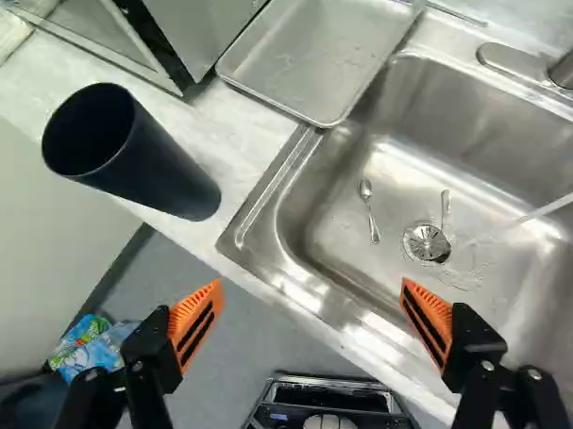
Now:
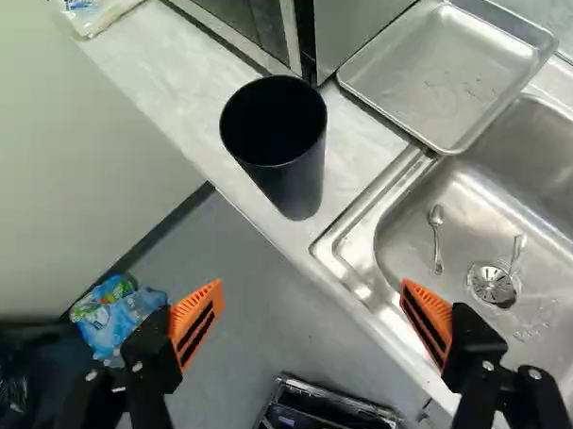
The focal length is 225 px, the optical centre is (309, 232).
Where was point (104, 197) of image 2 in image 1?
[51, 238]
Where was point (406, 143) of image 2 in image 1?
[296, 124]
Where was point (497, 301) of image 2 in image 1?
[434, 257]
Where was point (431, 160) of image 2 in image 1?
[322, 136]
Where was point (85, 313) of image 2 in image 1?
[64, 358]
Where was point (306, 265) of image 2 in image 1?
[214, 263]
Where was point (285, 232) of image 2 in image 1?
[191, 234]
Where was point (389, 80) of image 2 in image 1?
[272, 65]
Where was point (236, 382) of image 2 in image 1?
[231, 392]
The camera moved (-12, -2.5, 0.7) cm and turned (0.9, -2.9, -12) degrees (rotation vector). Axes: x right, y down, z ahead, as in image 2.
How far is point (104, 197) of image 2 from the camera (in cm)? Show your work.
In image 1: (51, 238)
Lens distortion: too large to triangulate
Estimated depth ~ 88.4 cm
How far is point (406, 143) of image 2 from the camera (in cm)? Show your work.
In image 1: (296, 124)
Lens distortion: small
Without the rotation = (296, 124) rotated by (-0.9, 2.9, 12) degrees = (330, 129)
Parallax in x = 330 - 406 = -76 px
Pixels from centre = 330 - 309 = 21 px
Depth = (focal length * move right - pixels from centre * move ahead) / parallax = (225 * (-12) - 21 * 0.7) / (-76) = (-2700 - 14.7) / (-76) = -2714.7 / (-76) = 35.7 cm
